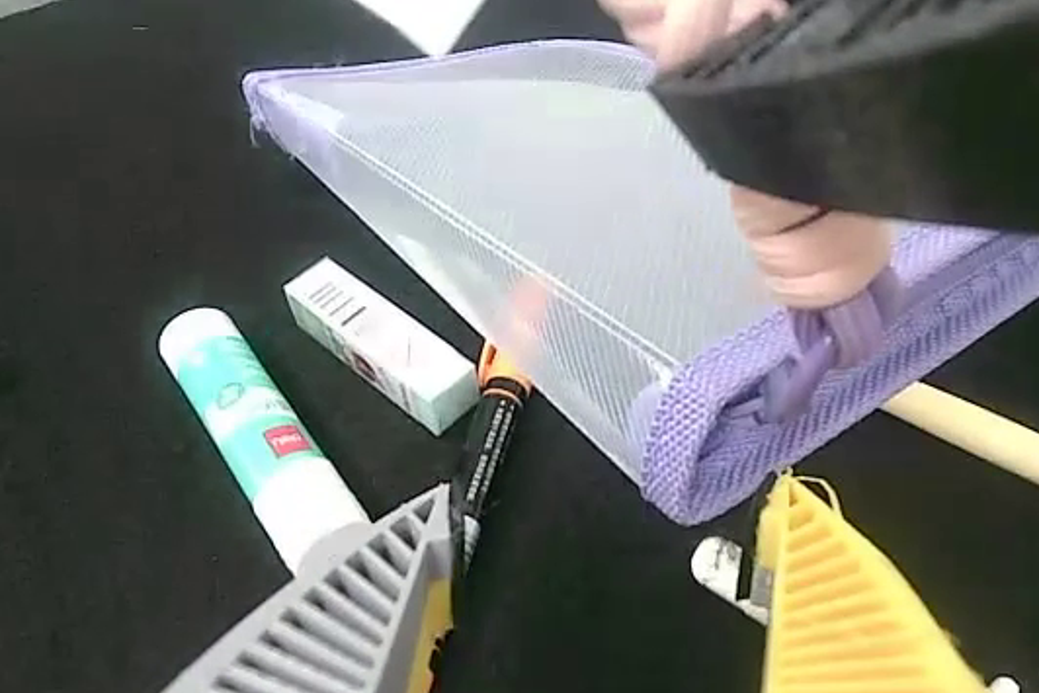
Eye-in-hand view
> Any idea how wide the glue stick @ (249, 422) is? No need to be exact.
2 centimetres
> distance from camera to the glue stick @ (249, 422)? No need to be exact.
21 centimetres
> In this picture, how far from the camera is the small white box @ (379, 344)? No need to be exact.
23 centimetres
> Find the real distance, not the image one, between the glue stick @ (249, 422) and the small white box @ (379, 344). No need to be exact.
4 centimetres
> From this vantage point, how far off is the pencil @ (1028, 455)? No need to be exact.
22 centimetres
